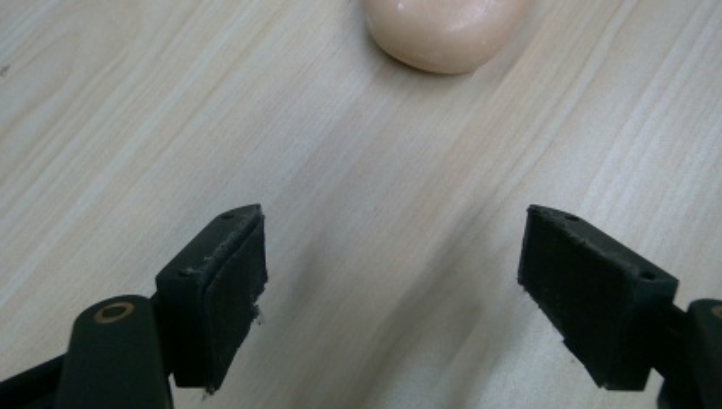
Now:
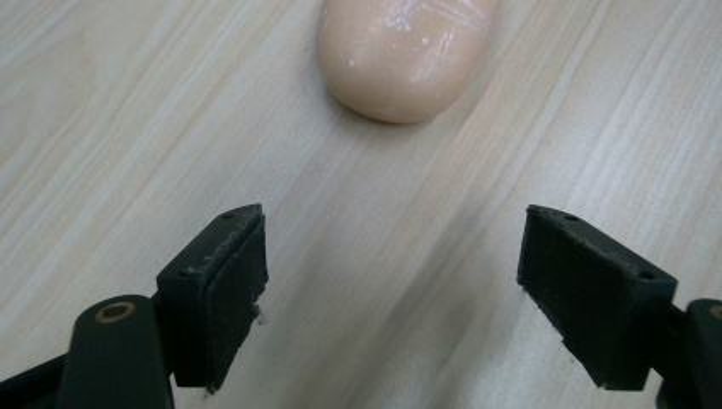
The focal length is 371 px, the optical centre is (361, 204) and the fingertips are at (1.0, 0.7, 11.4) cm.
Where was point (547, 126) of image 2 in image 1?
[586, 86]
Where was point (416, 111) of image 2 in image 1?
[460, 58]
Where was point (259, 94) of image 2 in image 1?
[302, 41]
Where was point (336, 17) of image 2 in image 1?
out of view
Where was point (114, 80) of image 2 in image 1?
[160, 24]
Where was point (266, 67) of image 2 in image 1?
[310, 16]
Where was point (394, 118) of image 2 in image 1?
[436, 66]
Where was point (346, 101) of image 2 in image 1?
[390, 48]
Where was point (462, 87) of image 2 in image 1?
[507, 38]
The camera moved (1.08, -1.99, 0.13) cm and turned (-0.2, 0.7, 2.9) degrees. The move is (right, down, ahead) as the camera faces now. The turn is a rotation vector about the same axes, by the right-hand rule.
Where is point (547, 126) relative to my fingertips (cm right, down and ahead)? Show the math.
Same point in image 1: (586, 86)
Lens distortion: small
With the camera's turn undone = (586, 86) rotated by (0.2, -0.7, -2.9) degrees = (574, 74)
Shift in y = 74 − 126 = -52 px
Pixels from centre = 74 − 204 = -130 px
Depth = (focal length × move down − pixels from centre × move ahead) / shift = (371 × (-1.99) − (-130) × 0.13) / (-52) = (-738.29 − (-16.9)) / (-52) = -721.39 / (-52) = 13.9 cm
Right of the camera = (x − centre x) × depth / focal length = (547 − 361) × 13.9 / 371 = 7.0 cm
Down from the camera = (y − centre y) × depth / focal length = (126 − 204) × 13.9 / 371 = -2.9 cm
From the fingertips = (right, down, depth) − fingertips = (7.0, -2.9, 13.9) − (1.0, 0.7, 11.4) = (6.0, -3.6, 2.5) cm
Between the fingers? no
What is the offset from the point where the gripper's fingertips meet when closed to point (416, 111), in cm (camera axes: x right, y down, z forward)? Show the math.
Same point in image 1: (460, 58)
Lens distortion: small
With the camera's turn undone = (460, 58) rotated by (0.2, -0.7, -2.9) degrees = (448, 52)
Shift in y = 52 − 111 = -59 px
Pixels from centre = 52 − 204 = -152 px
Depth = (focal length × move down − pixels from centre × move ahead) / shift = (371 × (-1.99) − (-152) × 0.13) / (-59) = (-738.29 − (-19.76)) / (-59) = -718.53 / (-59) = 12.2 cm
Right of the camera = (x − centre x) × depth / focal length = (416 − 361) × 12.2 / 371 = 1.8 cm
Down from the camera = (y − centre y) × depth / focal length = (111 − 204) × 12.2 / 371 = -3.1 cm
From the fingertips = (right, down, depth) − fingertips = (1.8, -3.1, 12.2) − (1.0, 0.7, 11.4) = (0.8, -3.8, 0.8) cm
Between the fingers? no
